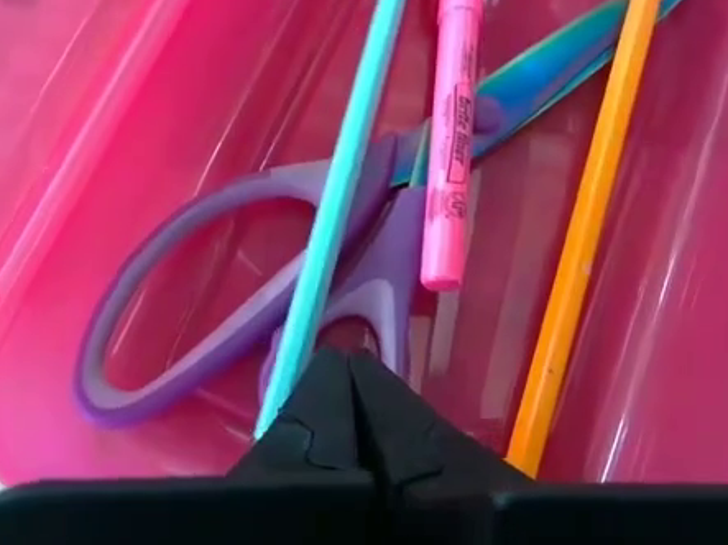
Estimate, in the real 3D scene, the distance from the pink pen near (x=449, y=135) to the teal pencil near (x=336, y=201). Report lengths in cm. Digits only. 3.1
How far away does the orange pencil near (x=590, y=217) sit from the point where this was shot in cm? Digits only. 12.5
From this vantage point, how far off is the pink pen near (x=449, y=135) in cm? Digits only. 12.1
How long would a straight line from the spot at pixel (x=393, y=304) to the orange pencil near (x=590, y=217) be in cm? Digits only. 4.9
